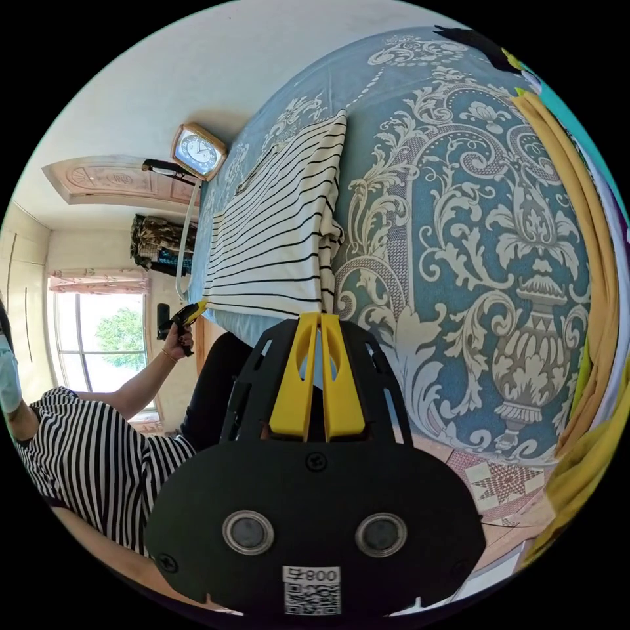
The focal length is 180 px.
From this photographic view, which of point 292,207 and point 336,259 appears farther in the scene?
point 292,207

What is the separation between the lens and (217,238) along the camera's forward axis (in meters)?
0.636

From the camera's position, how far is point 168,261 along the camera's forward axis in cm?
223.1

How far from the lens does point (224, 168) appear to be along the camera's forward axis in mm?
787

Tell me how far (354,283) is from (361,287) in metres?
0.011

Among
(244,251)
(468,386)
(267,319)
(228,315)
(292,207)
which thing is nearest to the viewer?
(468,386)

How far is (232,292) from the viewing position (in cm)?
46.7

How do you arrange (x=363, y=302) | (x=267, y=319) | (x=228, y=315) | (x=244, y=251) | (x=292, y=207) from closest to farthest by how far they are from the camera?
(x=363, y=302) < (x=292, y=207) < (x=267, y=319) < (x=244, y=251) < (x=228, y=315)

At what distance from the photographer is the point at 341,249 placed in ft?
0.756

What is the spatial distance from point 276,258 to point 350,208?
15.5 cm

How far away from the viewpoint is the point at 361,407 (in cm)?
6.6

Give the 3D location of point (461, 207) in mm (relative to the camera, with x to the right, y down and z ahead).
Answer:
(138, -107, 124)

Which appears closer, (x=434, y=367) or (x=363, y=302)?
(x=434, y=367)

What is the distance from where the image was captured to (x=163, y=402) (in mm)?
2890

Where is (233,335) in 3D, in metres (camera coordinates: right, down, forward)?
(-0.249, 0.047, 0.514)

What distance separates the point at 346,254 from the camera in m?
0.224

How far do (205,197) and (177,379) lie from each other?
3678mm

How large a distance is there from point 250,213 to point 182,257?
1.043m

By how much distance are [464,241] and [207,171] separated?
159.8 centimetres

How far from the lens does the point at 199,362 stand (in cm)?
339.5

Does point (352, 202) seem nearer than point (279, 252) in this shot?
Yes

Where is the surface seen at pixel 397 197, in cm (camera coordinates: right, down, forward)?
(9.2, -14.0, 17.2)

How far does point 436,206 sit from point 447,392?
180mm
